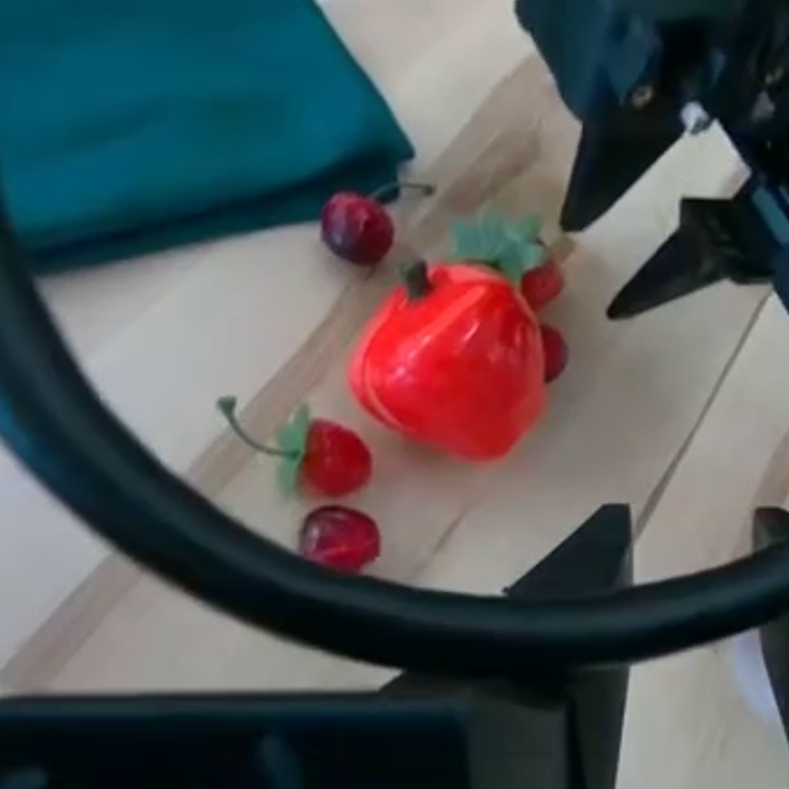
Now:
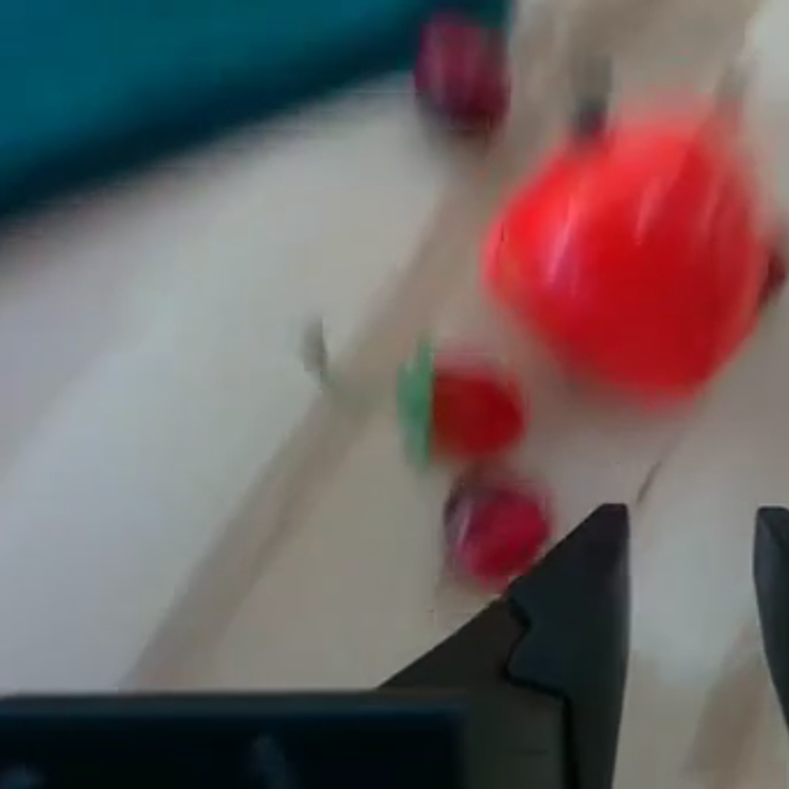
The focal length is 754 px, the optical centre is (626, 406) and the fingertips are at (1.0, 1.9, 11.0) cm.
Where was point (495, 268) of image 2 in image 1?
[355, 373]
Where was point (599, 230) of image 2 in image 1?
[431, 356]
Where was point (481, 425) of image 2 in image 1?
[339, 470]
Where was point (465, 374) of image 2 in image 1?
[330, 436]
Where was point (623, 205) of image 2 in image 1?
[449, 341]
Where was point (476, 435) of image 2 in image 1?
[333, 478]
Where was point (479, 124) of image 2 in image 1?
[364, 260]
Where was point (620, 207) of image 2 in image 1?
[447, 342]
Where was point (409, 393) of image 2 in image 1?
[288, 441]
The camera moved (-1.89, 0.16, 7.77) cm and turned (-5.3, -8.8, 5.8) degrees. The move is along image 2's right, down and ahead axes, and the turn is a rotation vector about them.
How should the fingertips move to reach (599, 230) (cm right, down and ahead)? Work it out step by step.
Match in image 1: (431, 356)
Lens distortion: small
Without the rotation = (431, 356) rotated by (5.3, 8.8, -5.8) degrees = (542, 302)
Shift in y = 302 - 230 = 72 px
Pixels from centre = 302 - 406 = -104 px
Depth = (focal length * move down - pixels from centre * move ahead) / shift = (754 * 0.16 - (-104) * 7.77) / 72 = (120.64 - (-808.08)) / 72 = 928.72 / 72 = 12.9 cm
Right of the camera = (x - centre x) * depth / focal length = (599 - 626) * 12.9 / 754 = -0.5 cm
Down from the camera = (y - centre y) * depth / focal length = (230 - 406) * 12.9 / 754 = -3.0 cm
Offset = (right, down, depth) - fingertips = (-0.5, -3.0, 12.9) - (1.0, 1.9, 11.0) = (-1.5, -4.9, 1.9) cm
If I closed now, would that point be between the fingertips? no
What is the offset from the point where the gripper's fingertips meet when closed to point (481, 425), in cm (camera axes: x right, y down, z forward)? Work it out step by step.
Match in image 1: (339, 470)
Lens distortion: small, but the point shifts too little to triangulate reliably
Estimated depth: about 16.0 cm
Right of the camera = (x - centre x) * depth / focal length = (481 - 626) * 16.0 / 754 = -3.1 cm
Down from the camera = (y - centre y) * depth / focal length = (425 - 406) * 16.0 / 754 = 0.4 cm
Offset = (right, down, depth) - fingertips = (-3.1, 0.4, 16.0) - (1.0, 1.9, 11.0) = (-4.1, -1.5, 5.0) cm
If I closed now, would that point be between the fingertips? no
